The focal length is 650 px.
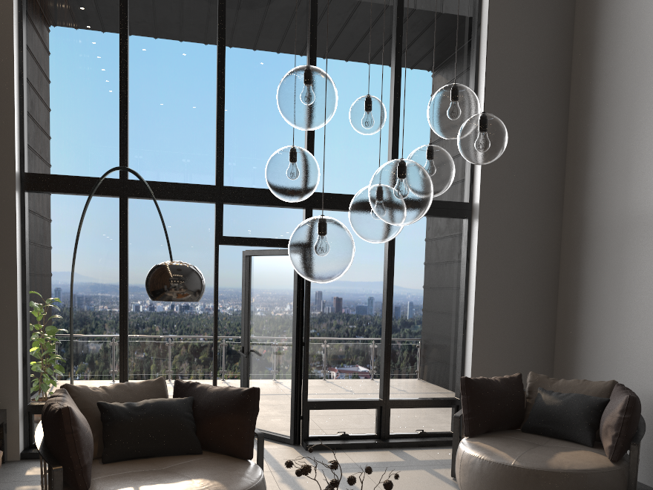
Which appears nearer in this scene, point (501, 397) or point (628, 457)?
point (628, 457)

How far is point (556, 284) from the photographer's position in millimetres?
6813

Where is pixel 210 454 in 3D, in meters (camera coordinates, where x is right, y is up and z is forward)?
(-0.81, -1.45, 4.37)

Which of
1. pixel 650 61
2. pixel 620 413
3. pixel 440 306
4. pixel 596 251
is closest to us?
pixel 620 413

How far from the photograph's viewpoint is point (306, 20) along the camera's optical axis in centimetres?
665

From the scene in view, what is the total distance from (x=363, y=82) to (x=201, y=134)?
5.52 feet

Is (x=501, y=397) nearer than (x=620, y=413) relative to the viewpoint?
No

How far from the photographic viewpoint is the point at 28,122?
6.03 m

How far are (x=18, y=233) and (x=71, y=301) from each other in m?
1.14

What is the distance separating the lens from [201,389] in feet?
15.2

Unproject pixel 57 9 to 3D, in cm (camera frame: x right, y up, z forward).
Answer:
(-236, 203, 615)

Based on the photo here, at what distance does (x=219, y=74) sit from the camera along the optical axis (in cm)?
633

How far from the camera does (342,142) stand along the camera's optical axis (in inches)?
262

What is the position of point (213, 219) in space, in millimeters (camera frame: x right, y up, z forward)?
(-1078, 234, 6335)

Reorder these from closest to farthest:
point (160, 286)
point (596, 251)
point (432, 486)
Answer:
point (160, 286), point (432, 486), point (596, 251)

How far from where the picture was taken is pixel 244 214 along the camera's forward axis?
6403mm

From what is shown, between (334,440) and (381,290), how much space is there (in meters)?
1.60

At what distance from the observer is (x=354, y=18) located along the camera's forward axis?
6761 millimetres

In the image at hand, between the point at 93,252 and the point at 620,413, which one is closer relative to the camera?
the point at 620,413

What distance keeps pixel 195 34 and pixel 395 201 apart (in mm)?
4677

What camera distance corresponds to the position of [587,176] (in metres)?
6.52

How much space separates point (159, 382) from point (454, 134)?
3.03 meters

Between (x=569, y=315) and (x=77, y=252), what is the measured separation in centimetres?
484
